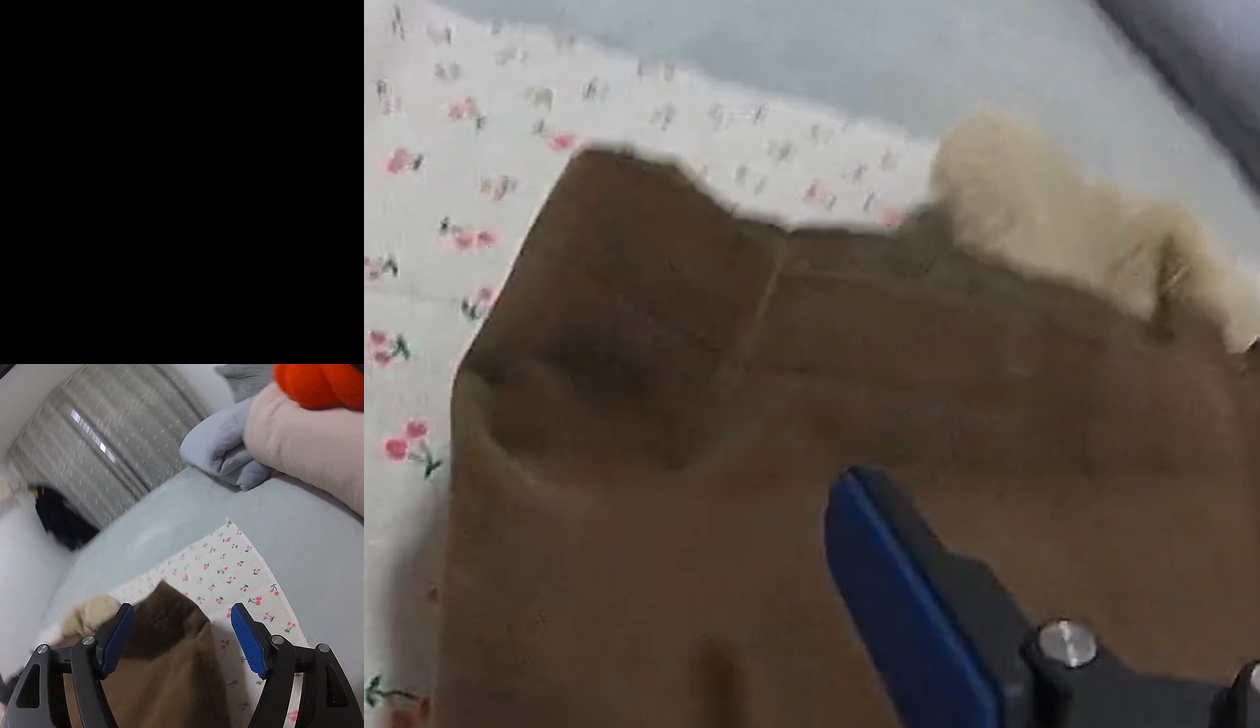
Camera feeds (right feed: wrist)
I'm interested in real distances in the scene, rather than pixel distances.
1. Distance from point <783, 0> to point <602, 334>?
14.8 in.
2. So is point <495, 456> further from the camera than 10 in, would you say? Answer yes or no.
No.
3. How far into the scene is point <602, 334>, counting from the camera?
6.4 in.
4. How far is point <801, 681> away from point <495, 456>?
2.8 in.
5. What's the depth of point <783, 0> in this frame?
18.6 in.
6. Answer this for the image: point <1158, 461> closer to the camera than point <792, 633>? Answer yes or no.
No.
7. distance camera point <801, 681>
5.8 in.
